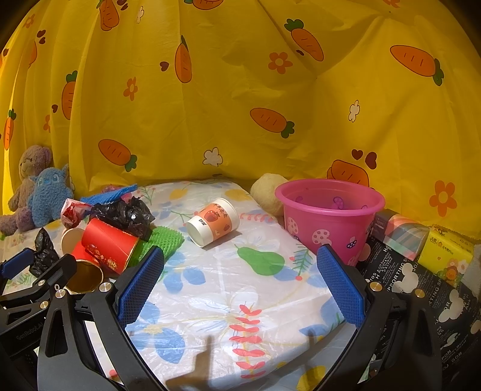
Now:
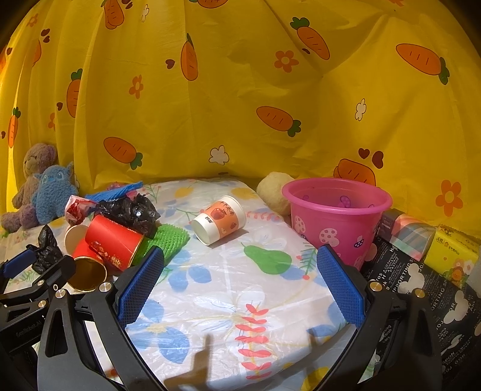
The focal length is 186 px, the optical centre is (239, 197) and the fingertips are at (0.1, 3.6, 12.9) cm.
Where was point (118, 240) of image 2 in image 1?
[114, 243]
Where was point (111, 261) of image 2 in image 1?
[108, 264]
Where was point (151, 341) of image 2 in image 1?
[148, 341]
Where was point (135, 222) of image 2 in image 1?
[130, 225]
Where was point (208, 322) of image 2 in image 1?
[203, 322]
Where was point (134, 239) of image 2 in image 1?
[130, 242]
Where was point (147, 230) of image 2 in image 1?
[142, 233]
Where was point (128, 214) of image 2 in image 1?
[123, 217]
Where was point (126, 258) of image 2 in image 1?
[122, 261]
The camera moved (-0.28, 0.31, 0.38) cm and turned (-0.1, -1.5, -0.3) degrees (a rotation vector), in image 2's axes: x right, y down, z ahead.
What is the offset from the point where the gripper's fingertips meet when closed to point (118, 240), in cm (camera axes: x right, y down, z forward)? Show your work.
Match in image 1: (114, 243)
Lens distortion: too large to triangulate
Estimated depth ≈ 21.7 cm
Right of the camera ≈ -16.9 cm
Down from the camera ≈ 6.1 cm
Offset = (right, down, depth) − fingertips = (-16.9, 6.1, 21.7) − (0.1, 3.6, 12.9) = (-17.0, 2.5, 8.8) cm
Is that point where the fingertips would close? no
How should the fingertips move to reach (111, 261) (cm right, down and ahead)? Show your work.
Match in image 1: (108, 264)
Lens distortion: too large to triangulate
Estimated depth ≈ 21.1 cm
Right of the camera ≈ -18.4 cm
Down from the camera ≈ 9.4 cm
Offset = (right, down, depth) − fingertips = (-18.4, 9.4, 21.1) − (0.1, 3.6, 12.9) = (-18.5, 5.8, 8.2) cm
Is that point where the fingertips would close? no
